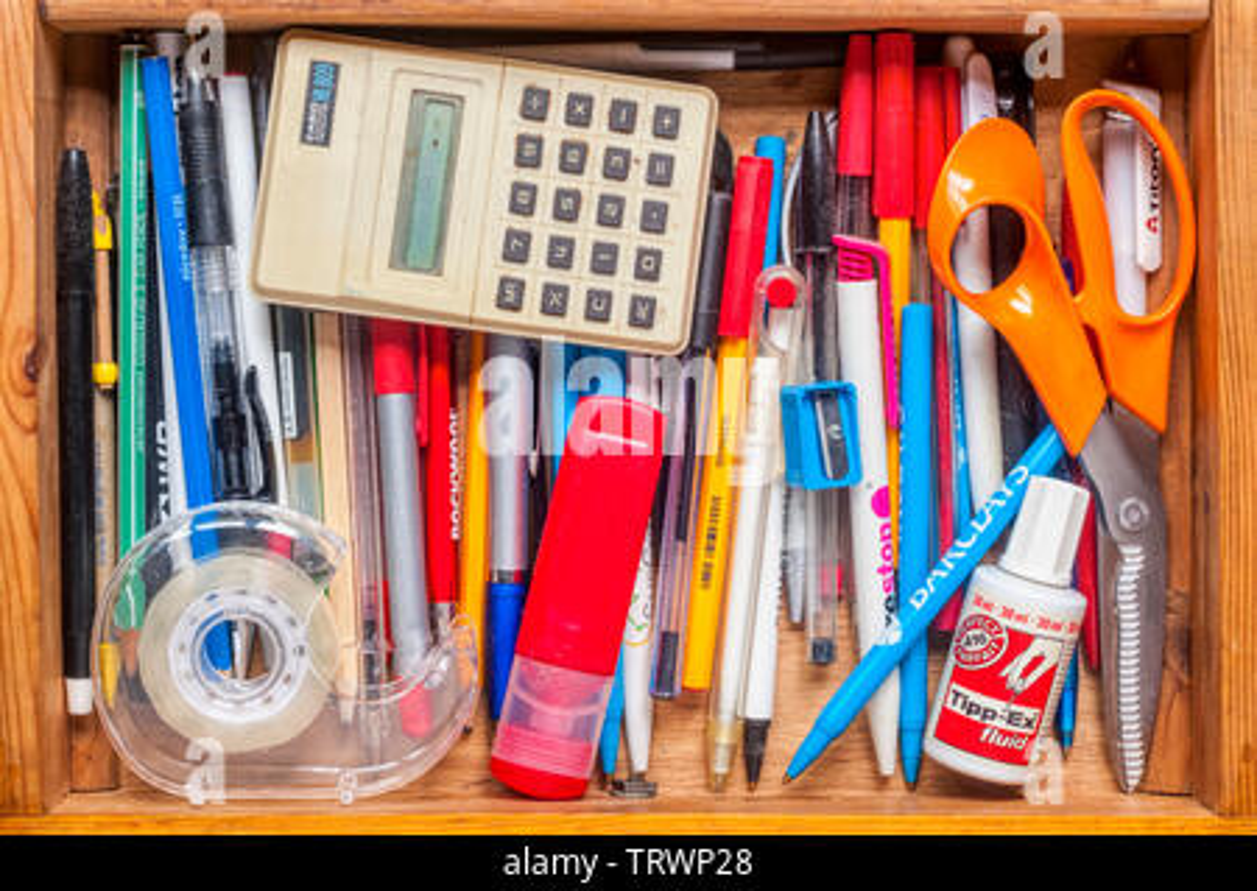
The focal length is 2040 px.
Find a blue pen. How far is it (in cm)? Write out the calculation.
Position in the image: (180, 319)
Opposite edges: (157, 57), (224, 671)
Apparent size = √((224 − 157)² + (671 − 57)²) = 618 px
True size ≈ 17.2 cm
Distance = focal length × true size ÷ apparent size = 2040 × 17.2 ÷ 618 = 56.8 cm
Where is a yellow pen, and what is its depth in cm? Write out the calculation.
Position in the image: (727, 414)
Opposite edges: (694, 688), (755, 157)
Apparent size = √((755 − 694)² + (688 − 157)²) = 534 px
True size ≈ 15.0 cm
Distance = focal length × true size ÷ apparent size = 2040 × 15.0 ÷ 534 = 57.3 cm
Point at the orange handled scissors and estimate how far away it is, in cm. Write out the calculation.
Position in the image: (1085, 375)
Opposite edges: (1012, 124), (1141, 777)
Apparent size = √((1141 − 1012)² + (777 − 124)²) = 666 px
True size ≈ 18.4 cm
Distance = focal length × true size ÷ apparent size = 2040 × 18.4 ÷ 666 = 56.4 cm
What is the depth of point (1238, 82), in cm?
55.6
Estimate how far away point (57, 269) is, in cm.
56.5
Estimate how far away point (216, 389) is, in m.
0.568
